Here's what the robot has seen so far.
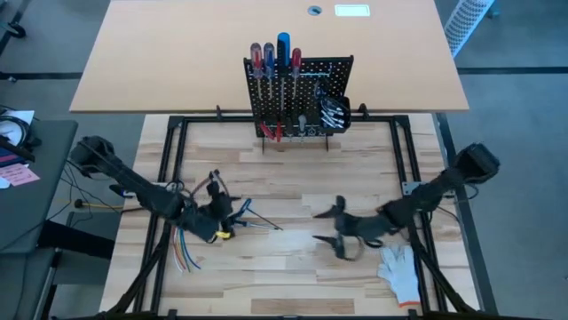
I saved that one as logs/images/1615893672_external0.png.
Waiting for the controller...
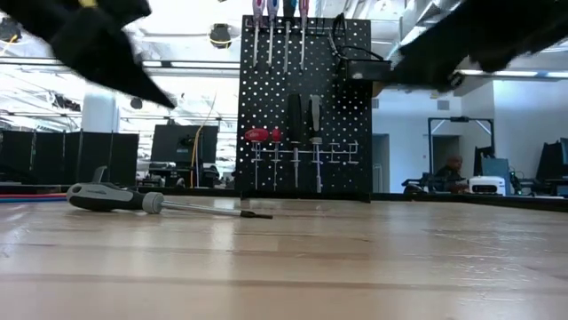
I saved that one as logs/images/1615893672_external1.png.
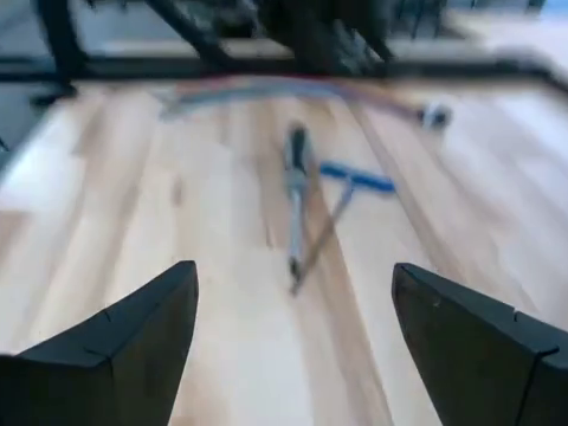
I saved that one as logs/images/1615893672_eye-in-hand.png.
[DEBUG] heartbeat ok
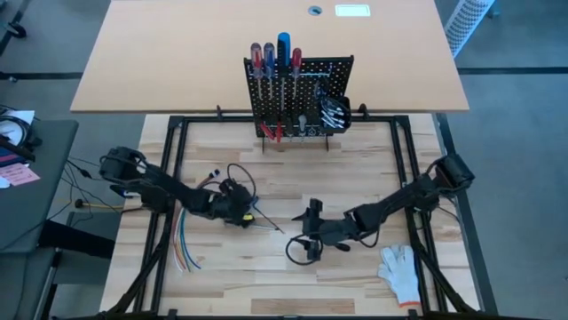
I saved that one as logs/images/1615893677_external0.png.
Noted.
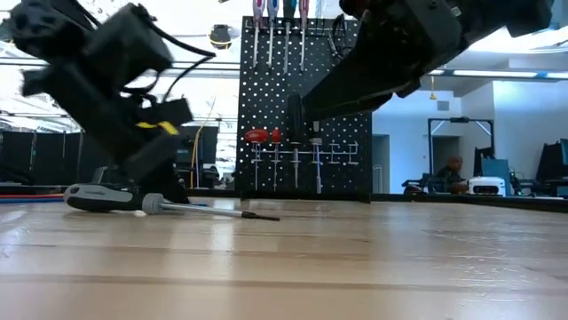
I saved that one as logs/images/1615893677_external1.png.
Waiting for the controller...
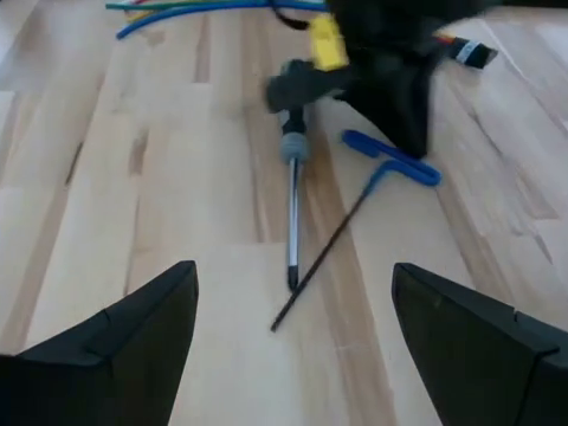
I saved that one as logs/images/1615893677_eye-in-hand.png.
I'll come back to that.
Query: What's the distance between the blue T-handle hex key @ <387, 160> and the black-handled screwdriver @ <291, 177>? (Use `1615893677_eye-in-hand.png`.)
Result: approximately 79mm
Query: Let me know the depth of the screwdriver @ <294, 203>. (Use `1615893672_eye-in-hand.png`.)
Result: approximately 361mm
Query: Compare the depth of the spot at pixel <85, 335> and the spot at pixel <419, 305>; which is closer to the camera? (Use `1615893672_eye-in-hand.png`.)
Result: the spot at pixel <85, 335>
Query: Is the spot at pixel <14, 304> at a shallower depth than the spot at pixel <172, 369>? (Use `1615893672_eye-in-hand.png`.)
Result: no
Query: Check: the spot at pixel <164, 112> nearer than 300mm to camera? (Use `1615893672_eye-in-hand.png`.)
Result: no
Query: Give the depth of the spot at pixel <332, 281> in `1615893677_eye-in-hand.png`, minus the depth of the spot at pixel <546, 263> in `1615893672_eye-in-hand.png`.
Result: -98mm
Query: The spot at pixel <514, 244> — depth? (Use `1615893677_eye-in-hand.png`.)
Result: approximately 260mm
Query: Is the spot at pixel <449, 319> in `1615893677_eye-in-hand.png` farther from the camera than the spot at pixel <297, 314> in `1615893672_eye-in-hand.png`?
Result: no
